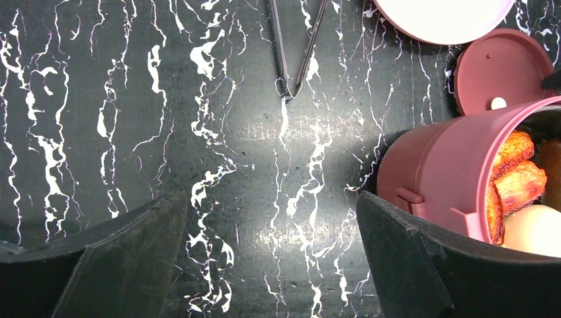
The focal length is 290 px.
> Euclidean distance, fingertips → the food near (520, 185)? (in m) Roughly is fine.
0.22
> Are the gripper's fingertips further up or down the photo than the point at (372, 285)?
up
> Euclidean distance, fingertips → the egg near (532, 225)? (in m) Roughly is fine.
0.22
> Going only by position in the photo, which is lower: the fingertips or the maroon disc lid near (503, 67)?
the fingertips
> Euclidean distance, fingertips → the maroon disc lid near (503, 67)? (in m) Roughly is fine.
0.39
